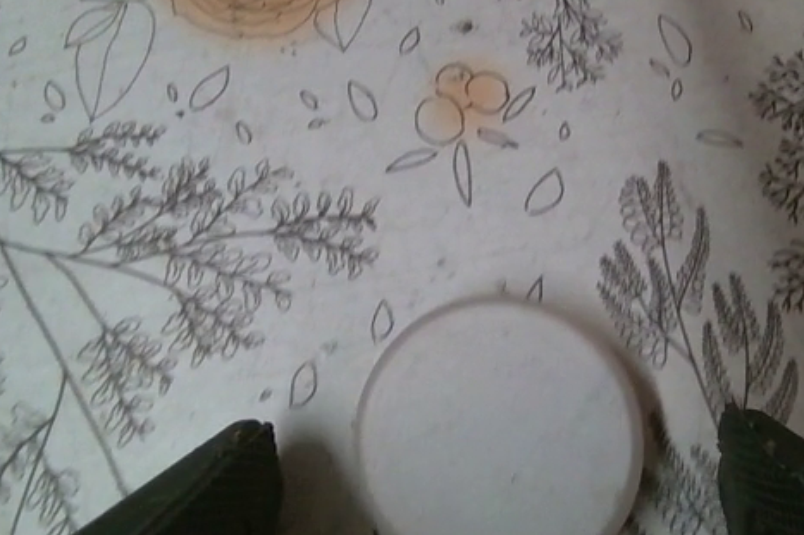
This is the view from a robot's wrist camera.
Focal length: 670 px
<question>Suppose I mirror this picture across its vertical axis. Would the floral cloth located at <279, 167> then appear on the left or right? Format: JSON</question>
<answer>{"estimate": "right"}</answer>
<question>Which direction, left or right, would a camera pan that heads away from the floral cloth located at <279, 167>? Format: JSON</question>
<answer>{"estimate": "right"}</answer>
